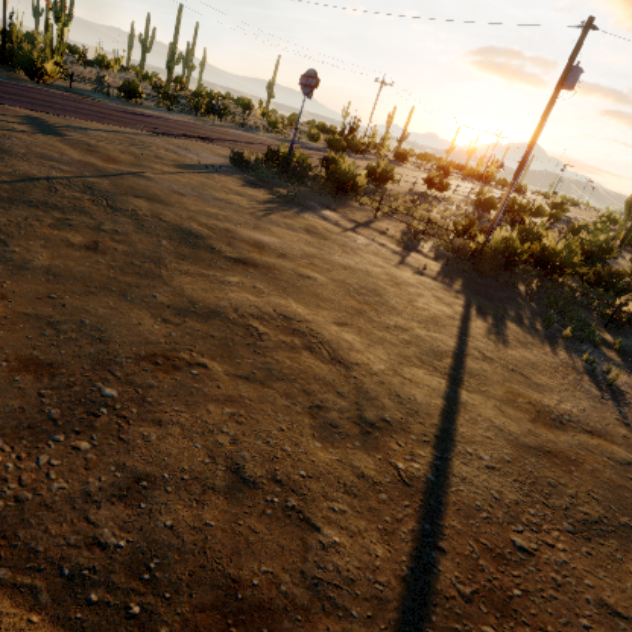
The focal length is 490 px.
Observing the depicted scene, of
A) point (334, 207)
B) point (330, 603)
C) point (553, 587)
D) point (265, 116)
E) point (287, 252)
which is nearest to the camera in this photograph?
point (330, 603)

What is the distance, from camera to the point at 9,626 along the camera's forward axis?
9.44 ft

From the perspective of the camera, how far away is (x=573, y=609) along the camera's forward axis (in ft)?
15.2

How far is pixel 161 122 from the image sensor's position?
29.1 m

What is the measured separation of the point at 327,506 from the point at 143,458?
6.34 ft

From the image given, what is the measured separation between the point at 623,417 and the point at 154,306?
9190 mm

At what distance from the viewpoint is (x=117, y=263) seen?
8889mm

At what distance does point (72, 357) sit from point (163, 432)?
1718 millimetres

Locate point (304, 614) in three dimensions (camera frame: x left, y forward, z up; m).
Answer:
(0.09, 3.68, -2.40)

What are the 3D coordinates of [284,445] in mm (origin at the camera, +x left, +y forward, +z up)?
(373, 5557, -1534)

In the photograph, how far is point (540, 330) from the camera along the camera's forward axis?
45.2 feet

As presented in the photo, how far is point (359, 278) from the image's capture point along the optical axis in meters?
12.7

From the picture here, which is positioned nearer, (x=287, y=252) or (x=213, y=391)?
(x=213, y=391)

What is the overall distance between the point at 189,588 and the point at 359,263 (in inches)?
449

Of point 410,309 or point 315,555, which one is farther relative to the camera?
point 410,309

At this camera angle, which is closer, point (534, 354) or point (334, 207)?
point (534, 354)

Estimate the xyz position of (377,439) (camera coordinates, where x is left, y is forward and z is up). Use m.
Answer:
(-0.80, 6.32, -1.65)

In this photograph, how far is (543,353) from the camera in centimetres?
1201

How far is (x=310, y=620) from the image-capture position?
144 inches

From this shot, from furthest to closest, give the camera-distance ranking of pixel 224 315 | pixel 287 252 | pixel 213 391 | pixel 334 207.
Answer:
1. pixel 334 207
2. pixel 287 252
3. pixel 224 315
4. pixel 213 391

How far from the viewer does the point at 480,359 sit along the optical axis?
1025 centimetres

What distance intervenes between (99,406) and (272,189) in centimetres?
1652

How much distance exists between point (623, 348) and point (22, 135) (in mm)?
19250
